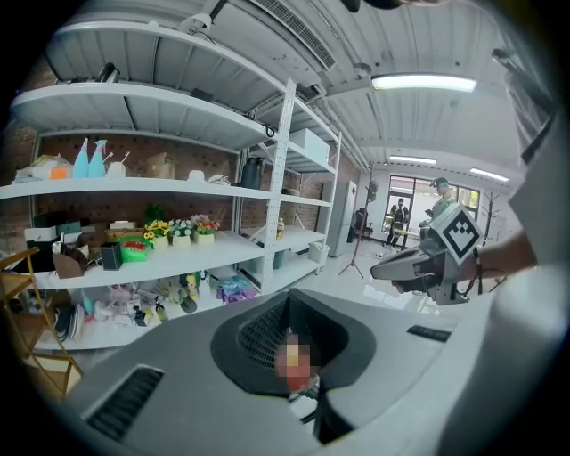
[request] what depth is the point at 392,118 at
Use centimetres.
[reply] about 177.3 cm
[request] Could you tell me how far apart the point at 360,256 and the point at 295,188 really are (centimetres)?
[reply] about 215.6 cm
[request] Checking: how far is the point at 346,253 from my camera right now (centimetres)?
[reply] about 296.6 cm
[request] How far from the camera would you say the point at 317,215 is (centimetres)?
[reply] about 279.2 cm
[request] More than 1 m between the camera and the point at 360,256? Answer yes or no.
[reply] yes
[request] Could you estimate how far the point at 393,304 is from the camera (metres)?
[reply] about 1.283 m
